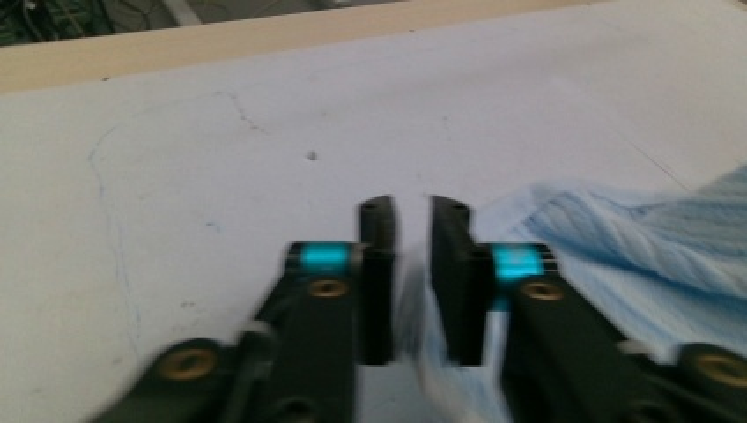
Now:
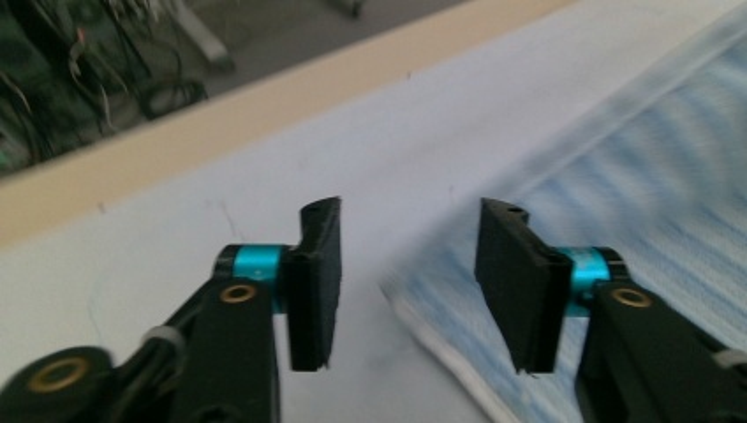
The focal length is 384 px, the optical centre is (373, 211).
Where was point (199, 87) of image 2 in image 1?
hidden
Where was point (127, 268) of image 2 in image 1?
[133, 132]
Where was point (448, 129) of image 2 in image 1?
[444, 76]
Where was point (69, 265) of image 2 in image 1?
[71, 120]
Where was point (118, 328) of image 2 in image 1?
[122, 178]
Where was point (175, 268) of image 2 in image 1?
[183, 139]
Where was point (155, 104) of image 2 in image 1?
hidden
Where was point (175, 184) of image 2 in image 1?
[186, 73]
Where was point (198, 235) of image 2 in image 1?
[208, 116]
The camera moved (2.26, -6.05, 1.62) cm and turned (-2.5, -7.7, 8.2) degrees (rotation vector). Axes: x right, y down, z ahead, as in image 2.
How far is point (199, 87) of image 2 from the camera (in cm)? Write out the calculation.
In image 1: hidden, so can't triangulate
Estimated depth ≈ 128.7 cm
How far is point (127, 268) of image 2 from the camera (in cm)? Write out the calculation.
In image 1: (133, 132)
Lens distortion: small
With the camera's turn undone = (133, 132) rotated by (2.5, 7.7, -8.2) degrees = (189, 150)
Disparity in y = 150 − 268 = -118 px
Pixels from centre = 150 − 211 = -61 px
Depth = (focal length × move down − pixels from centre × move ahead) ÷ disparity = (384 × (-6.05) − (-61) × 1.62) ÷ (-118) = (-2323.2 − (-98.82)) ÷ (-118) = -2224.38 ÷ (-118) = 18.9 cm
